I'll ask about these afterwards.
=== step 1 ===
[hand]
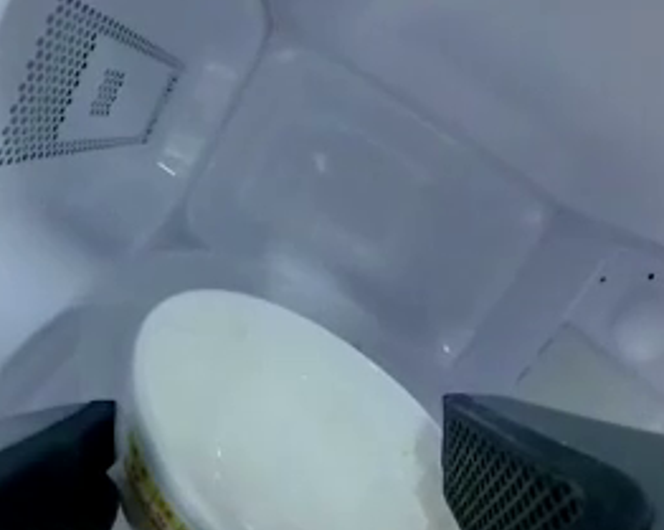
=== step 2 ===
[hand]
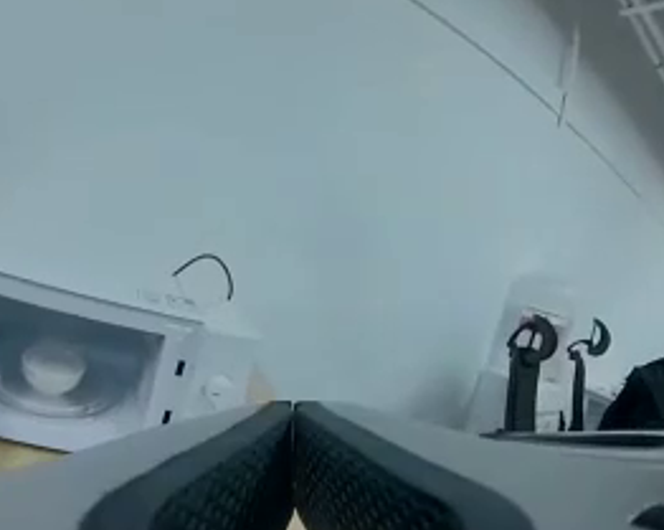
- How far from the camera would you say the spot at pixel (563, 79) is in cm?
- ~169.4 centimeters.
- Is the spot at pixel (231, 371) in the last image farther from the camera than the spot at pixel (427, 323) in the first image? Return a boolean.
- True
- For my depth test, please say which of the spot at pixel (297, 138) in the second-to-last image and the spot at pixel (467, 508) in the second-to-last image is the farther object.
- The spot at pixel (297, 138) in the second-to-last image.
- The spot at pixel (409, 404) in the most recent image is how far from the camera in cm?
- ~147.9 centimeters.
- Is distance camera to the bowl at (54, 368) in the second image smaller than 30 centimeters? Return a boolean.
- False
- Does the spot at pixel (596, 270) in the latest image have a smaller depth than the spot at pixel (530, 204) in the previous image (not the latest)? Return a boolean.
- False
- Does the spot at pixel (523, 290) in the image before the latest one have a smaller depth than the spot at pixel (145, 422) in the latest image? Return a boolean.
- True
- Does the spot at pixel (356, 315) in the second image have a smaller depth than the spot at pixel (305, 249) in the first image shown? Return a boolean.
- False
